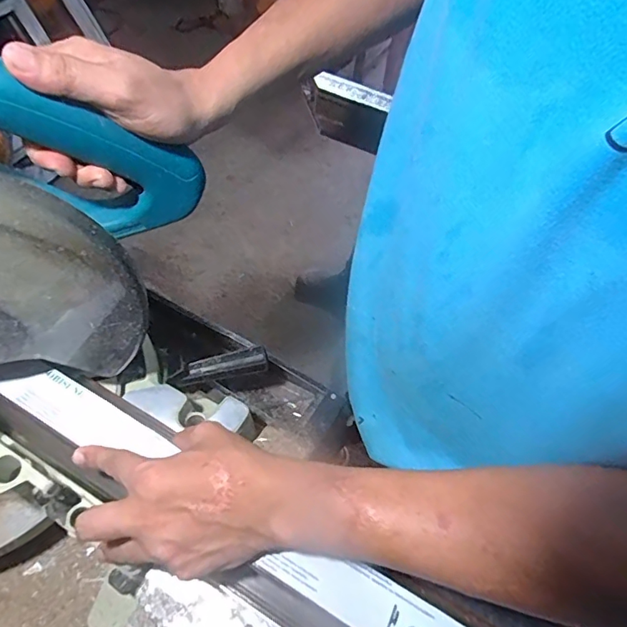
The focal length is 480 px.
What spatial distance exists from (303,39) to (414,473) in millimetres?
320

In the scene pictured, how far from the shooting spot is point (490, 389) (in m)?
0.319

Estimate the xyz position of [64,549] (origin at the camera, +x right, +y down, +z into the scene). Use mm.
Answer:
(-237, 224, 457)

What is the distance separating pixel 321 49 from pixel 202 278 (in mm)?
1407

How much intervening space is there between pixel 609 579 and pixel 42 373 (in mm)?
417

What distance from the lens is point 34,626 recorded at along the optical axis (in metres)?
0.421

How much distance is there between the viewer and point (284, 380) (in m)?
0.603

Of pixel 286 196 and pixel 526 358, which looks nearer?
pixel 526 358

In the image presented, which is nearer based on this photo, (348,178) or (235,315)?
(235,315)

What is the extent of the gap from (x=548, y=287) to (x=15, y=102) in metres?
0.325

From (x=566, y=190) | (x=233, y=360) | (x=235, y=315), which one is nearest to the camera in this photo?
(x=566, y=190)

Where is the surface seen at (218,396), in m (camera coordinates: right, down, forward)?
(-0.109, 0.095, 0.551)

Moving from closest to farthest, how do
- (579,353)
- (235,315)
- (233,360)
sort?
(579,353) → (233,360) → (235,315)

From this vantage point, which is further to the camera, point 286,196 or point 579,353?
point 286,196

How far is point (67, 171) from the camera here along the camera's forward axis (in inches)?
13.31

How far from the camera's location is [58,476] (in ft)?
1.155

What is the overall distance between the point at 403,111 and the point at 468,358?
0.553 feet

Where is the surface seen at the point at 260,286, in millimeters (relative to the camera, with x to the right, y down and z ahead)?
(-193, -98, 1743)

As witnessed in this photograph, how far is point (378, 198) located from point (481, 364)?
14.5 cm

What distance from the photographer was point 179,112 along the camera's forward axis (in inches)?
12.95

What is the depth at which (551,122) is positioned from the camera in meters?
0.215

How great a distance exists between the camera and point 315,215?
76.31 inches

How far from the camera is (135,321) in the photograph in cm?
38.4
